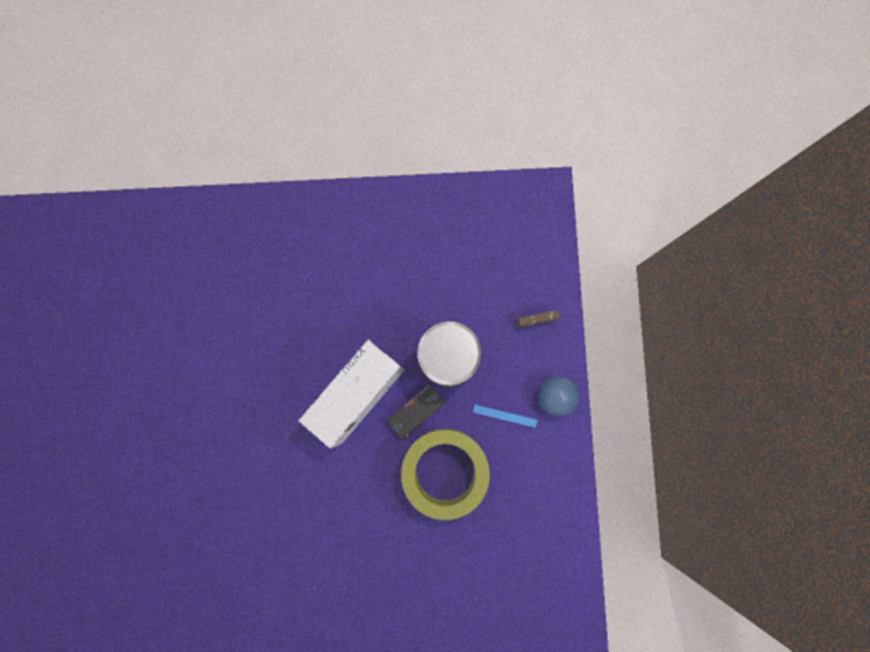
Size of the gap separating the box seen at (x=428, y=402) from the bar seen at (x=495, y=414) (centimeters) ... 4 centimeters
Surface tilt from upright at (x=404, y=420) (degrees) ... 90 deg
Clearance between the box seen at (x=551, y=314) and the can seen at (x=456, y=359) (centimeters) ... 6 centimeters
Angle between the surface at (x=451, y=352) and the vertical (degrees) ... 90 deg
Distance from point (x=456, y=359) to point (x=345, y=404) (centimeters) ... 14 centimeters
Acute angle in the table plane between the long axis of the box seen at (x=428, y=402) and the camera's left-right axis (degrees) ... 40 deg
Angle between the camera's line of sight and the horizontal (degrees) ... 83 deg
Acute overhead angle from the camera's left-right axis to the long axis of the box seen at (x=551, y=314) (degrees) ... 12 deg
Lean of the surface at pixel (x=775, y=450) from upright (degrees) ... 0 deg
